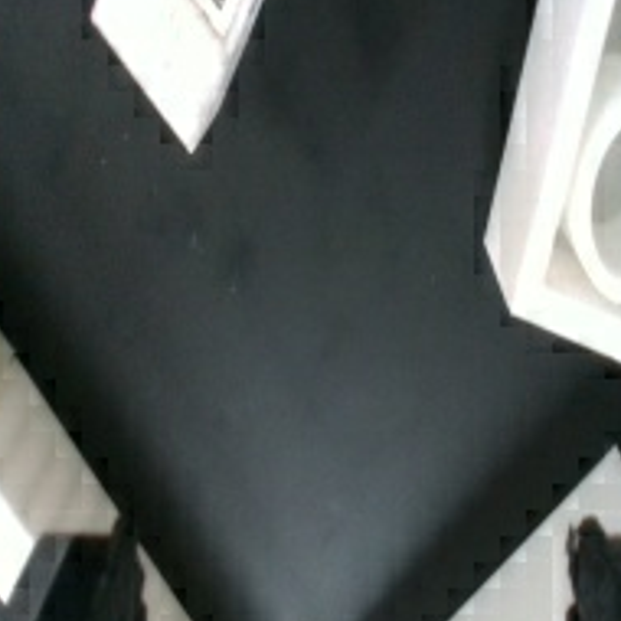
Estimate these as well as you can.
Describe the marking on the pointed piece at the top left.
a pale angular outline

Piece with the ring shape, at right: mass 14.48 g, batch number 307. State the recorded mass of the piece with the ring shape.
The recorded mass of the piece is 14.48 g.

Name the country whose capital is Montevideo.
Uruguay

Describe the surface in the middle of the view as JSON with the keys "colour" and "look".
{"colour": "dark grey", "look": "flat and mostly plain"}

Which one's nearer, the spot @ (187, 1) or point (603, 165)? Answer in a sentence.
Comparing how far the spot @ (187, 1) and point (603, 165) are from the camera, the nearer is the spot @ (187, 1).

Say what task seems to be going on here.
handling or assembling parts

